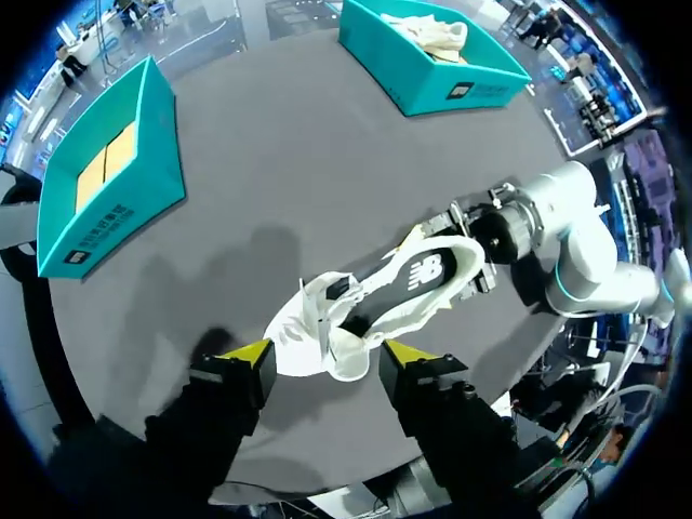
Is the shoe @ (380, 302) less than 700 mm out from the lens? Answer: Yes.
Is pixel (520, 317) less than 800 mm out from the lens? Answer: Yes.
Is pixel (498, 224) less than 100 mm out from the lens? Answer: No.
Is pixel (319, 280) less than 100 mm out from the lens? Answer: No.
